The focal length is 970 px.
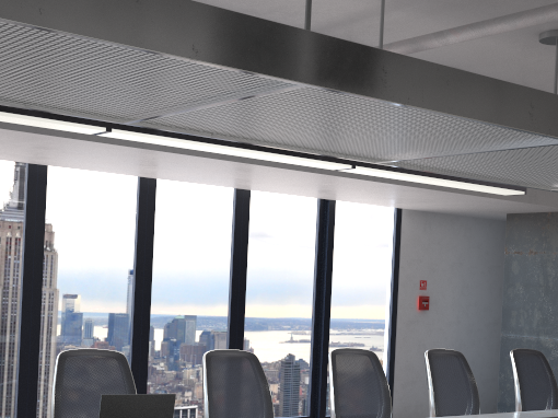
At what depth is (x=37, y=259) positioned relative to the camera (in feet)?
28.8

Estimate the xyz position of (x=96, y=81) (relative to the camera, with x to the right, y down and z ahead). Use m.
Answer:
(-0.70, -0.49, 3.76)

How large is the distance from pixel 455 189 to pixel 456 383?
2917 millimetres

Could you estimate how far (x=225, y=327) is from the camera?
10.0 m

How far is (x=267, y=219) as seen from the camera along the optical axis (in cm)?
1044

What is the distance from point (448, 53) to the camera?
7.33 m

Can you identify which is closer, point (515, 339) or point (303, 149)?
point (303, 149)

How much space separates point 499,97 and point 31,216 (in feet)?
18.3

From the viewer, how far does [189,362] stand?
9764mm

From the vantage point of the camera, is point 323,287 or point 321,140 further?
point 323,287

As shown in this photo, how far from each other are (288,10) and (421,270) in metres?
5.94

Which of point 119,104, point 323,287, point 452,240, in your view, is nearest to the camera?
point 119,104

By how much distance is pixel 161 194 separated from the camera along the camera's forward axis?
9.63m

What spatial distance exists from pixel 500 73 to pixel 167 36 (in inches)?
205

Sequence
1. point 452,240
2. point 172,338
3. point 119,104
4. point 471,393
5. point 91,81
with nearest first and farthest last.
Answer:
point 91,81
point 119,104
point 471,393
point 172,338
point 452,240

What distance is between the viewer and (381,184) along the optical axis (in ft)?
29.3

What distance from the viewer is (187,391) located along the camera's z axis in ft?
31.9

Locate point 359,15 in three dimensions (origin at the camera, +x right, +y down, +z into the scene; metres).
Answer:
(0.52, -1.25, 6.46)

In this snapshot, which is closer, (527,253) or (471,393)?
(471,393)

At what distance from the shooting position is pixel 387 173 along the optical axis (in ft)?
24.1

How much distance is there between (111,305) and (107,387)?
404 cm

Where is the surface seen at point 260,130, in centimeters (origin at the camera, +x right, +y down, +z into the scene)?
(-9, -38, 476)

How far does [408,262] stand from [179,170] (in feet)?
13.2
